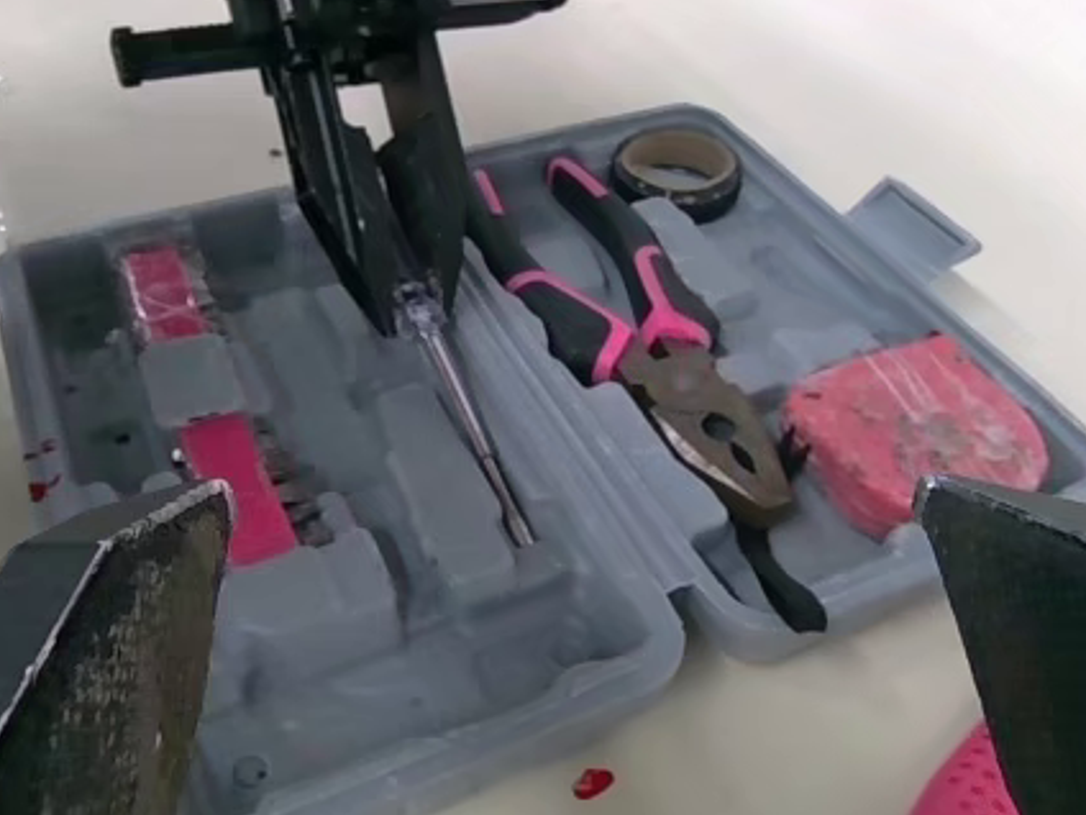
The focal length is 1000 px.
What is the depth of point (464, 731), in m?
0.189
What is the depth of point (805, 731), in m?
0.211
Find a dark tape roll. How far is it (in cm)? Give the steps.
Pixel: (685, 196)
Opposite edges: (615, 149), (738, 184)
Size in pixels = sqrt((738 - 615)^2 + (184 - 149)^2) = 128 px
Physical size: about 4.3 cm
Depth = focal length * physical size / size in pixels = 1000 * 4.3 / 128 = 33.6 cm
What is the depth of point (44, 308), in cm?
27.8
